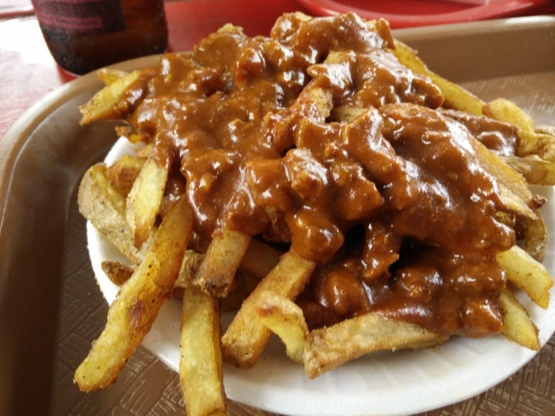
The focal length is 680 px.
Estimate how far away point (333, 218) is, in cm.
23.3
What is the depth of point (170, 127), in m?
0.265
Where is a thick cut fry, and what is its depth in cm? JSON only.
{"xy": [137, 301], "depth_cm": 22.9}
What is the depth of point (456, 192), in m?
0.237
